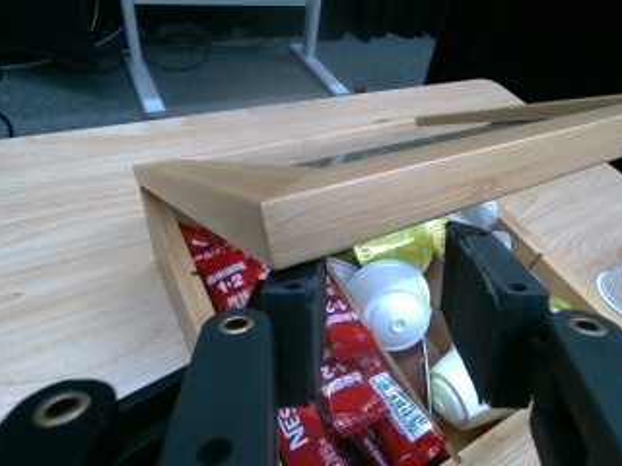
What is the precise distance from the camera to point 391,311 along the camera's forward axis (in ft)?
0.72

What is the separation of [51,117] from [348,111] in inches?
53.41

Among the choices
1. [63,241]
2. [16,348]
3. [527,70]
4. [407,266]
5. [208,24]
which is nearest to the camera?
[407,266]

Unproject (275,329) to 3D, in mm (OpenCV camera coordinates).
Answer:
(-6, 17, 75)

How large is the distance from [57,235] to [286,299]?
31.0 cm

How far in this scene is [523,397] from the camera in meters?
0.07

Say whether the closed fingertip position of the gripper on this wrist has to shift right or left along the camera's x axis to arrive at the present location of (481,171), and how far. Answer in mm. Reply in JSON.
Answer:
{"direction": "right", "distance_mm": 20}

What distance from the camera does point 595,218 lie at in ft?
1.39

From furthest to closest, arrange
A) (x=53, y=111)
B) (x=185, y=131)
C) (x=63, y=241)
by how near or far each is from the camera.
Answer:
(x=53, y=111)
(x=185, y=131)
(x=63, y=241)

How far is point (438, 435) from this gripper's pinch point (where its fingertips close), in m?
0.11

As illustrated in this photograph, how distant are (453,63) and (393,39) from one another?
127.2 centimetres

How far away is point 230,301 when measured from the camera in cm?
21.5

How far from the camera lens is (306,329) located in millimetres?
74

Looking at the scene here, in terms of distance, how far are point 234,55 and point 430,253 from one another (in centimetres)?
191.4

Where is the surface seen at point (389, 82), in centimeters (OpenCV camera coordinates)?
(38.1, -72.6, 200.8)

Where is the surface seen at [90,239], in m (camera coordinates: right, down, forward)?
(-0.163, 0.005, 0.325)

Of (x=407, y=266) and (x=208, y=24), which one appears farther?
(x=208, y=24)

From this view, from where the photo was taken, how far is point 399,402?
0.19m

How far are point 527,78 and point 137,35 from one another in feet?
4.49

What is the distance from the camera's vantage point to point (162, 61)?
5.931 ft

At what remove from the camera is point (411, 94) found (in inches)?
21.58

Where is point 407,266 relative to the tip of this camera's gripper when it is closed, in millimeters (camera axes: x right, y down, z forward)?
(37, 12, 129)

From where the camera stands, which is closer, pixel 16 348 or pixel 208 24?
pixel 16 348

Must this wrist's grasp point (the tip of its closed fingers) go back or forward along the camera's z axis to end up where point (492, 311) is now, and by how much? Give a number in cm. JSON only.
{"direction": "back", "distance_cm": 4.1}

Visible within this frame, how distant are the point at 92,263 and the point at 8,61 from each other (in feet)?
5.80

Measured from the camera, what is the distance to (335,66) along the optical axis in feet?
6.66
